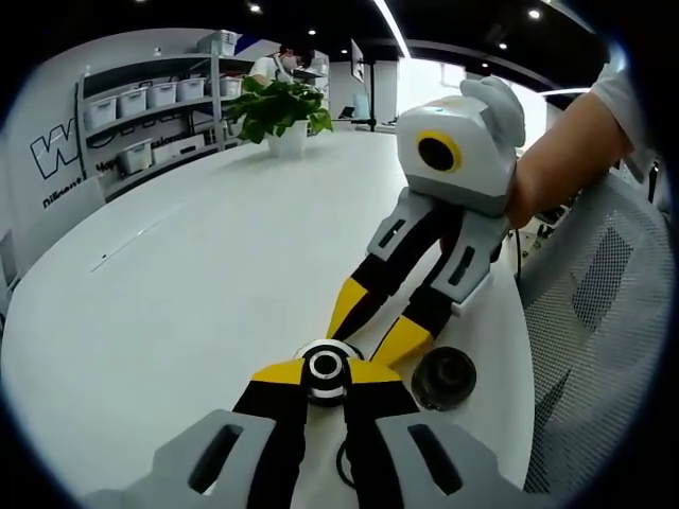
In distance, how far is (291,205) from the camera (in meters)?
0.35

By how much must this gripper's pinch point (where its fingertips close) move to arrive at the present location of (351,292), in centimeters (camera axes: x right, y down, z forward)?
(0.8, -3.5, 3.5)

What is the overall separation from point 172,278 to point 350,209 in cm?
26.7

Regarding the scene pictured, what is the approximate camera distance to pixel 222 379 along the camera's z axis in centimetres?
12.6

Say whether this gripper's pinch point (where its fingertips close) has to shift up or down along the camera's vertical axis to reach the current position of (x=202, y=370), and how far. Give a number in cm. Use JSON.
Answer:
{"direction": "down", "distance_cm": 2.4}

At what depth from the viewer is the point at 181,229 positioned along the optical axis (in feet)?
0.98

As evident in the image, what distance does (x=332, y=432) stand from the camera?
10.3cm

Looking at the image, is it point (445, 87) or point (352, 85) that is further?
point (352, 85)

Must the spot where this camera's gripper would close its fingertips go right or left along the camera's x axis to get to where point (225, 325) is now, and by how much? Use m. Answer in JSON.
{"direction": "left", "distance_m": 0.095}

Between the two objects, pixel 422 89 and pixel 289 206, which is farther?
pixel 422 89

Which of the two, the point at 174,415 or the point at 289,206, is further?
the point at 289,206

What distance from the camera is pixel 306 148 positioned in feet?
2.76

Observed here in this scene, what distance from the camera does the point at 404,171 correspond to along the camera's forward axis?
0.464 feet

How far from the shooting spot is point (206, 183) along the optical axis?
50.3 centimetres

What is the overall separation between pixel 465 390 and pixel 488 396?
3.6 centimetres

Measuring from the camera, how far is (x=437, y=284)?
11.9 cm

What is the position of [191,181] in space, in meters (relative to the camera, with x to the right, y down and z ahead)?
(-0.432, -0.229, 0.547)

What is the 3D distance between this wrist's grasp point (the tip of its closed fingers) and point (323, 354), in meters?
0.01

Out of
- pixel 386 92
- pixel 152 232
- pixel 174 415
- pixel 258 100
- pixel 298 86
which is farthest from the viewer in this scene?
pixel 386 92

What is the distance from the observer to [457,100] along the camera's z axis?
96 millimetres

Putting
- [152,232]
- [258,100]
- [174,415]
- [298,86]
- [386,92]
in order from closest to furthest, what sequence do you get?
[174,415]
[152,232]
[258,100]
[298,86]
[386,92]

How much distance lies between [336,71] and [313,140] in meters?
5.07

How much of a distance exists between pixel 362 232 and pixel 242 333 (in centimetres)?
18.8

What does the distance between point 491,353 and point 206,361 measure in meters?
0.22

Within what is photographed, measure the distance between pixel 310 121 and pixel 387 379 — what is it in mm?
794

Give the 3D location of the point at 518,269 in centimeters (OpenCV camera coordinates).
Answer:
(22.0, 1.4, 20.3)

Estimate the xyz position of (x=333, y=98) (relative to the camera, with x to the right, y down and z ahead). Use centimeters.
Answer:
(-3.8, -395.2, 453.0)
